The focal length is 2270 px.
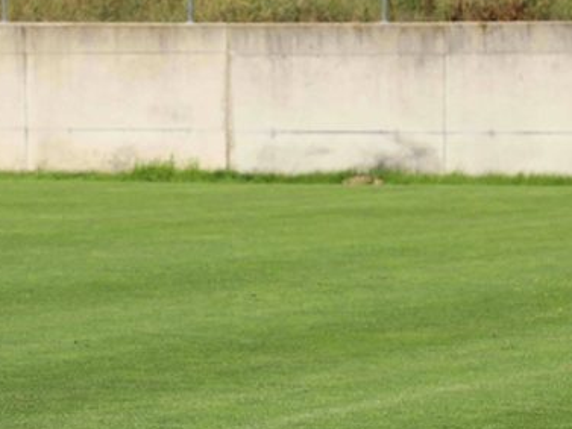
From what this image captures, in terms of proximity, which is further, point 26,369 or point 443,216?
point 443,216

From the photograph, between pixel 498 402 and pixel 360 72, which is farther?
pixel 360 72

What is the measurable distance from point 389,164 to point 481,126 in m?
1.40

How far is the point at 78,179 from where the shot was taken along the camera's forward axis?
103 feet

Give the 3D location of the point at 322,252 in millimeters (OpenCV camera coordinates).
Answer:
(309, 322, 19276)

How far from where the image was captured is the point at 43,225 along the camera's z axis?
73.3 ft

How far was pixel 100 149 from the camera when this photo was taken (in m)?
32.4

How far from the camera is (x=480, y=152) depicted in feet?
103

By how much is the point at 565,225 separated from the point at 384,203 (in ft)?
12.4

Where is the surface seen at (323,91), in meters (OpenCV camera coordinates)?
(0.53, -1.72, 31.81)

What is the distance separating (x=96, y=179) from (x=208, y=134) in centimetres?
181

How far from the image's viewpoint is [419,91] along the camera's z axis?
3148cm

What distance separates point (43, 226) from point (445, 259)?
5.14 m

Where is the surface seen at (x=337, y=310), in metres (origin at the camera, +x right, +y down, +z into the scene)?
(0.34, 0.63, 15.04)

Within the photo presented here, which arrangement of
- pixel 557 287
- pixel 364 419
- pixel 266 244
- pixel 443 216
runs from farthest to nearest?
1. pixel 443 216
2. pixel 266 244
3. pixel 557 287
4. pixel 364 419

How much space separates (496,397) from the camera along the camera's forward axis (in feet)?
36.6

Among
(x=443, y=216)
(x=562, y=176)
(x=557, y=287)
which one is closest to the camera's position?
(x=557, y=287)

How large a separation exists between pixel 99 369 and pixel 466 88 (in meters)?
19.7

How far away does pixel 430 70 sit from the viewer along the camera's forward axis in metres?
31.4

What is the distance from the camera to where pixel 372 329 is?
14018 millimetres

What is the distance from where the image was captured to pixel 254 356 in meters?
12.7

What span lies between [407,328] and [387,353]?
119 centimetres

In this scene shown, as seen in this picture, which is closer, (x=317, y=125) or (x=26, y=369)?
(x=26, y=369)
